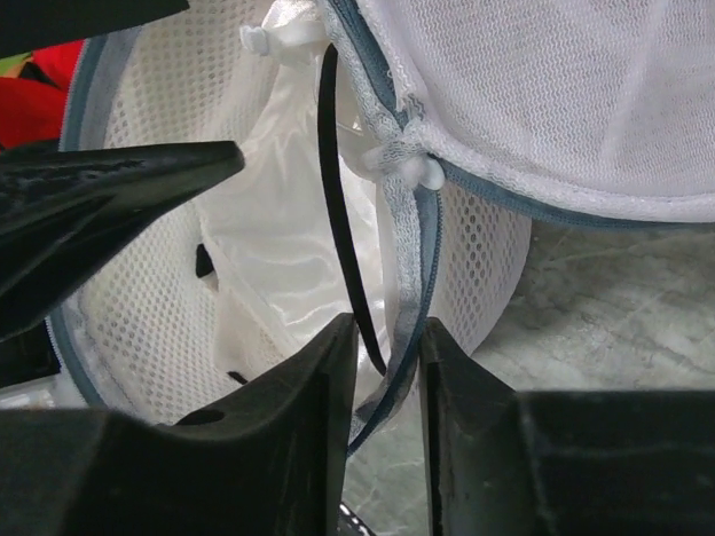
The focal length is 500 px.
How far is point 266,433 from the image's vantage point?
2.49 inches

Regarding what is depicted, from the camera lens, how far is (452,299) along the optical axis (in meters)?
0.160

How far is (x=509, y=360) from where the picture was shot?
0.230 meters

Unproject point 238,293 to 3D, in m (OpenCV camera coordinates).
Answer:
(-0.052, 0.011, 0.229)

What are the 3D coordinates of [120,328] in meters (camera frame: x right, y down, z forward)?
(-0.094, 0.024, 0.207)

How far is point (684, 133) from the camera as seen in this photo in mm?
109

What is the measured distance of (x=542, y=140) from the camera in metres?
0.107

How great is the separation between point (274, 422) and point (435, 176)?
0.230ft

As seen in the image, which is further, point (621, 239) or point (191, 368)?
point (191, 368)

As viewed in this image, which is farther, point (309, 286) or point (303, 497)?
point (309, 286)

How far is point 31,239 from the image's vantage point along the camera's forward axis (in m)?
0.123

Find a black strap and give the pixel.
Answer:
[339, 210]

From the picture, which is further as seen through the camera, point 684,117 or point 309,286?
point 309,286

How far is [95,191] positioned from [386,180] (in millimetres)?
67

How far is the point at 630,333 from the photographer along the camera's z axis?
0.188 meters

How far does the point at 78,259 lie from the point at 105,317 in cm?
7.2

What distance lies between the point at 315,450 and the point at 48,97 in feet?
1.482

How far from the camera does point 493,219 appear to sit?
16.4 cm
